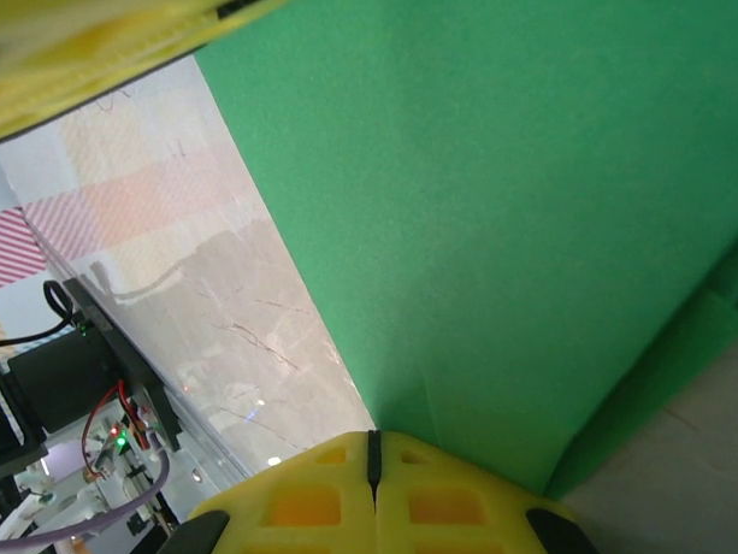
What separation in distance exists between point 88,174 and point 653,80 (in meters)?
0.210

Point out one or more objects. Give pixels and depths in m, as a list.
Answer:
- paper (507, 207): 0.051 m

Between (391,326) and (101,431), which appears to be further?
(101,431)

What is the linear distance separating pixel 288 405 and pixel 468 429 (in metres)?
0.070

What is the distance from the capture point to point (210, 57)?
8.1 cm

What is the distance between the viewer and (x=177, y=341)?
7.95 inches

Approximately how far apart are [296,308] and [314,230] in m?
0.025

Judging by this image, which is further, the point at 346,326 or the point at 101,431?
the point at 101,431

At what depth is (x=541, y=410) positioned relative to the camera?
0.194ft

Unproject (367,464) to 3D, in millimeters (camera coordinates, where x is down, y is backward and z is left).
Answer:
(30, -76, 0)

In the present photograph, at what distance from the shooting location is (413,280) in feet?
0.220

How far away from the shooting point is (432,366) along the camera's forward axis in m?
0.072

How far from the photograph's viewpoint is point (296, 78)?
0.066 metres

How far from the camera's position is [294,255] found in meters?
0.090

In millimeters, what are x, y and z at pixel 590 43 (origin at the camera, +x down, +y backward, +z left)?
(-19, -38, -18)

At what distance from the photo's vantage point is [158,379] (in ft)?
0.971

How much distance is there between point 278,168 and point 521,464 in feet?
0.197

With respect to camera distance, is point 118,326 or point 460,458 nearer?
point 460,458
